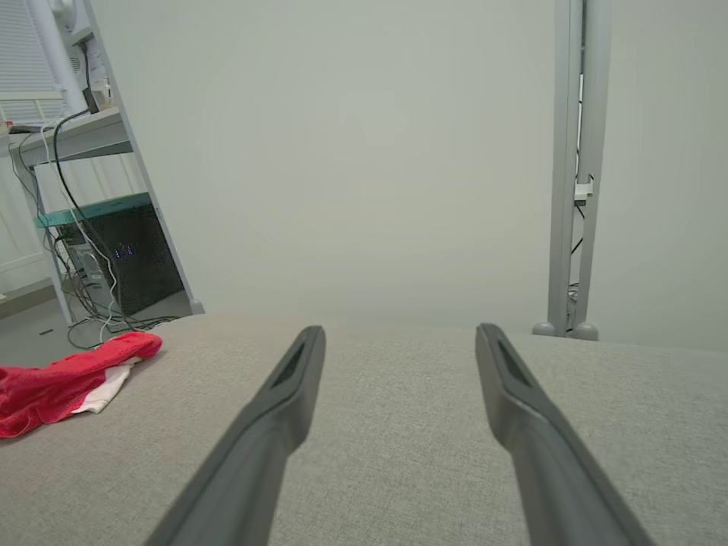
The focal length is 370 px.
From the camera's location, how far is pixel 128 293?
1589 mm

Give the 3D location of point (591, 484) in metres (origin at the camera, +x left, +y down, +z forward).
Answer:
(-0.037, 0.034, 0.055)

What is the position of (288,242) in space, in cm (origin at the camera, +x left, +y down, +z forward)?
(17.5, -7.0, 90.1)

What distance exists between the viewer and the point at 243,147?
868 millimetres

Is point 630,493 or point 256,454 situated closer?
point 256,454

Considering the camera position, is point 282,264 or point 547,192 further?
point 282,264

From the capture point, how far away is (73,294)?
1647mm

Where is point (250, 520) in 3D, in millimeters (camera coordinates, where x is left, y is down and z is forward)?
(19, 42, 62)

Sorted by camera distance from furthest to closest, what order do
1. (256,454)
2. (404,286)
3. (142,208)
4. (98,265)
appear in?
1. (142,208)
2. (98,265)
3. (404,286)
4. (256,454)

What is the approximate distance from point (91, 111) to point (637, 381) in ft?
5.235

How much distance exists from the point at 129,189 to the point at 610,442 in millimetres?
2803

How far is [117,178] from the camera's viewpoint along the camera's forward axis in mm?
2400

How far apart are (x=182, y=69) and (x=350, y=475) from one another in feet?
3.048

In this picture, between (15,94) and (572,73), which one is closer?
(572,73)

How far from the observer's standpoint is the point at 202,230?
1.024 meters

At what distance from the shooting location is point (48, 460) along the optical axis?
336 mm

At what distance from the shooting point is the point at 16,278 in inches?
78.50

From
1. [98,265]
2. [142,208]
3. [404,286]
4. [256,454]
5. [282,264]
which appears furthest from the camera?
[142,208]

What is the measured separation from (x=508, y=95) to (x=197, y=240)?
2.730 ft

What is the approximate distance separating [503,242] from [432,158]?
0.650ft

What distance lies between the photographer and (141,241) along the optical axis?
5.443ft

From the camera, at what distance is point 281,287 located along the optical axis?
0.961m

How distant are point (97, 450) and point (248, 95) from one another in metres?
0.712
